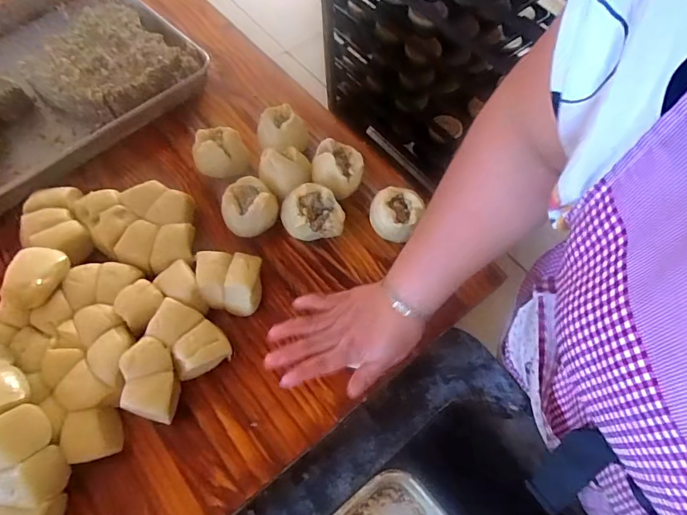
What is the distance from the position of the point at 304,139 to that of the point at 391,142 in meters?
0.81

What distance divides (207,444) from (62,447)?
14.5 centimetres

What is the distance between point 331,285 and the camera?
1.874ft

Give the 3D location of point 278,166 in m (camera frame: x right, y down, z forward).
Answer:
(-0.087, -0.124, 0.589)

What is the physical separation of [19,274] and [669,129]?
594mm

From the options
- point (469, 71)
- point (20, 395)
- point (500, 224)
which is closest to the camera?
point (500, 224)

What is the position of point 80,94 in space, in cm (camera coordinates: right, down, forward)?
(-40.2, -24.9, 66.6)

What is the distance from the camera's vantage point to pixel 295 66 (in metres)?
2.01

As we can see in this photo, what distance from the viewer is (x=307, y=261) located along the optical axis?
59.3cm

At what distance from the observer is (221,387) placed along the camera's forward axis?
515 mm

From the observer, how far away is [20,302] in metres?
0.50

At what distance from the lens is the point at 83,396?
1.538 feet

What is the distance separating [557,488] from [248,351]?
0.35 meters

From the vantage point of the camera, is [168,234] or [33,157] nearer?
[168,234]

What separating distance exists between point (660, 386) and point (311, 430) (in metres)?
0.38

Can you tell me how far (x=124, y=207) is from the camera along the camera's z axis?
0.58 metres

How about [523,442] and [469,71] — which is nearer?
[523,442]

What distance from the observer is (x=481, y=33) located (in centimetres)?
122.9

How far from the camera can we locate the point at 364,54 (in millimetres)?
1373

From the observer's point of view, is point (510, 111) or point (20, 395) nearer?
point (510, 111)

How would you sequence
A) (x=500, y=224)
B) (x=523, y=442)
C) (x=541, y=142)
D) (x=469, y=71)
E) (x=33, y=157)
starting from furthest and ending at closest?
(x=469, y=71) > (x=33, y=157) > (x=523, y=442) > (x=500, y=224) > (x=541, y=142)

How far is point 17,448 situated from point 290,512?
0.29 metres

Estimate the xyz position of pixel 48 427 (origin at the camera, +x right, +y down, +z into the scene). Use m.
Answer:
(-0.307, 0.177, 0.456)
